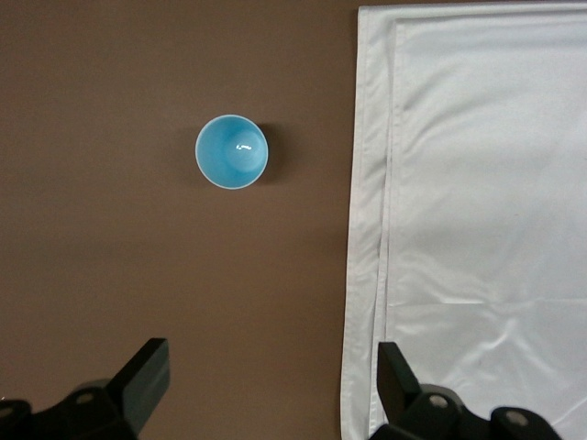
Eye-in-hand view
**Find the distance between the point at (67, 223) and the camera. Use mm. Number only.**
476

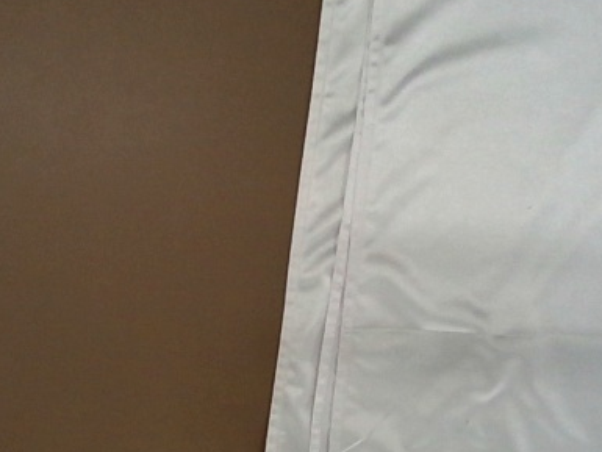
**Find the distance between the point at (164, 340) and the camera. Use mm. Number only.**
564

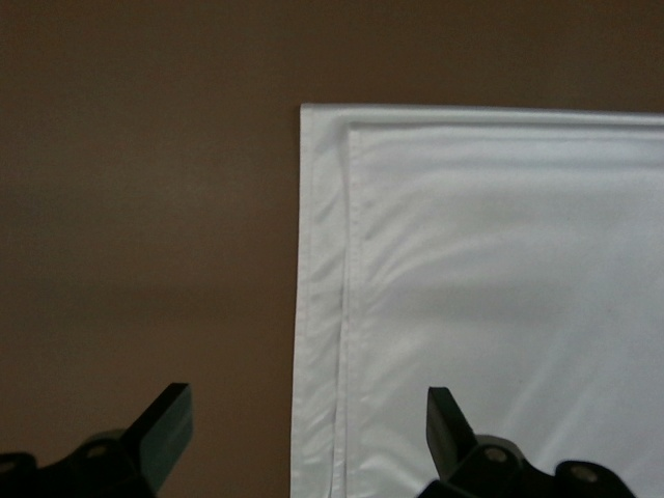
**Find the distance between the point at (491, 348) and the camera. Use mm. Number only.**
369

